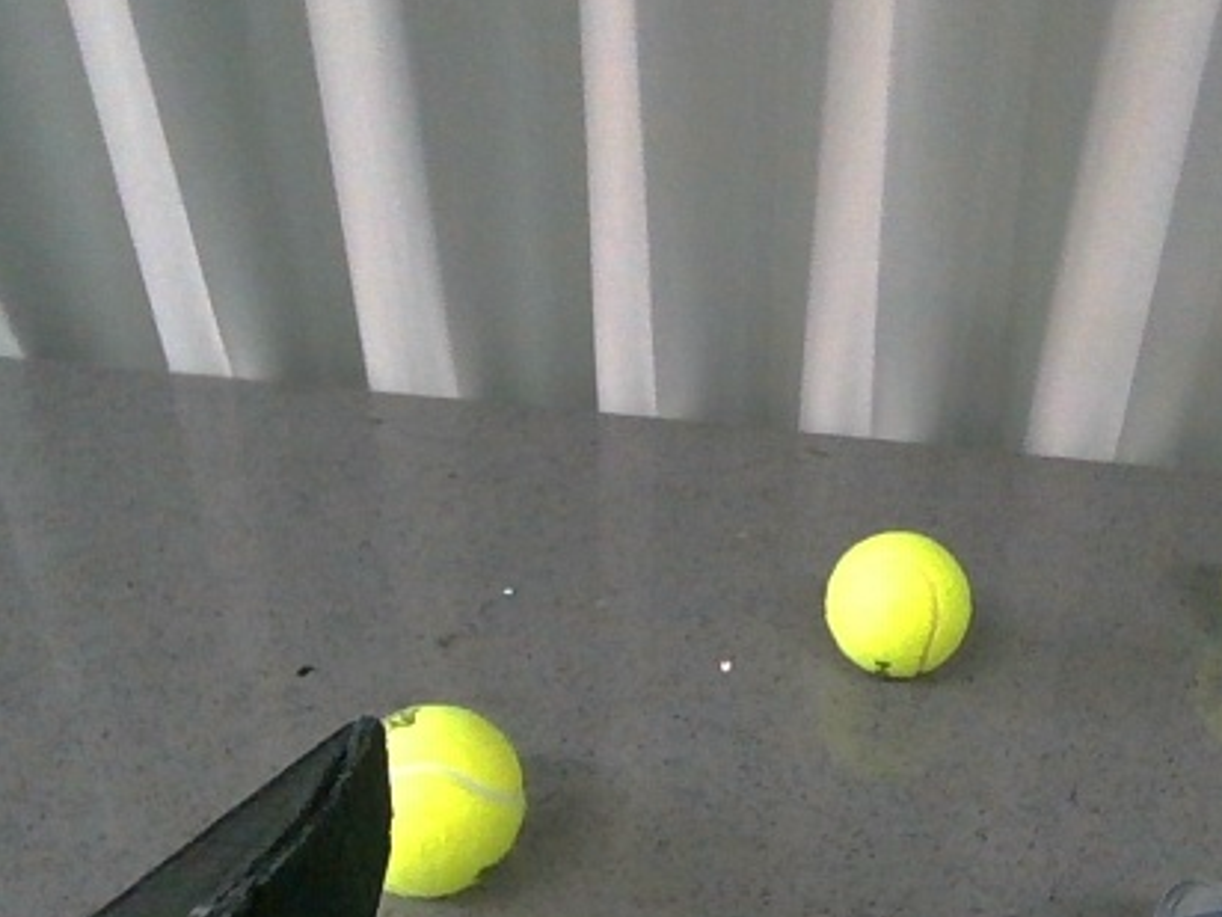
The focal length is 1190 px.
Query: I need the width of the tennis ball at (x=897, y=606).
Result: 6.4 cm
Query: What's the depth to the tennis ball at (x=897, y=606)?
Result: 52.5 cm
